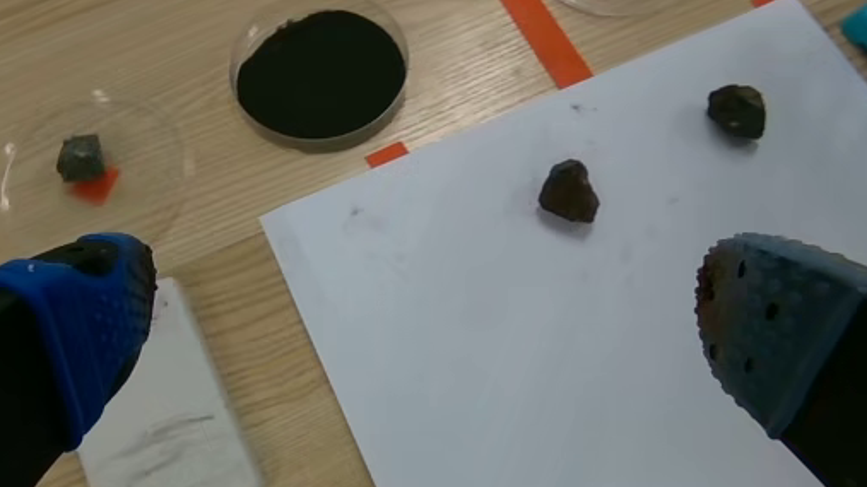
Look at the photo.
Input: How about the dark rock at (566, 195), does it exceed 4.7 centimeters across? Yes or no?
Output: no
